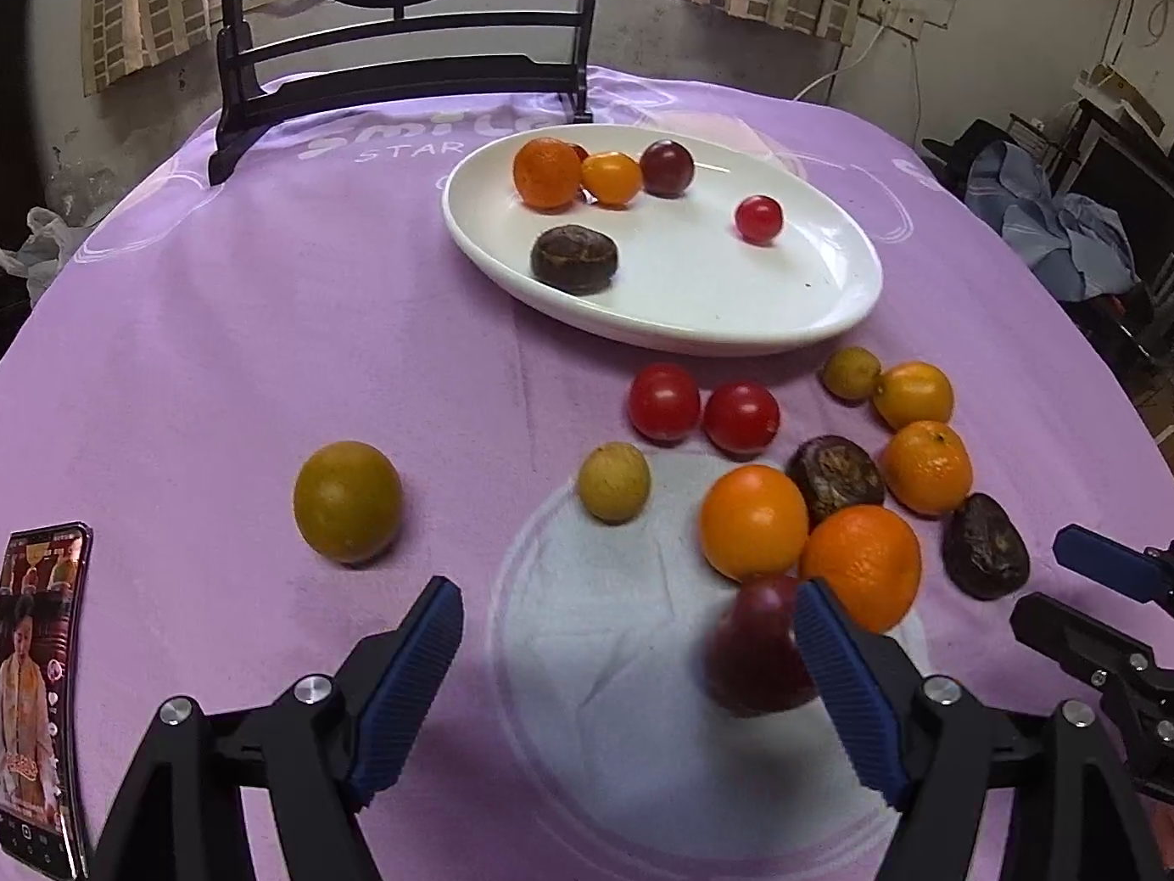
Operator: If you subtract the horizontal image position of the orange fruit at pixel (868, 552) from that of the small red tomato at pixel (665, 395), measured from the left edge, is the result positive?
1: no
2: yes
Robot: 1
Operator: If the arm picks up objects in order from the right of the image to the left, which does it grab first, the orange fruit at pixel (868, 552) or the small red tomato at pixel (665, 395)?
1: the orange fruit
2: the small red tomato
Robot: 1
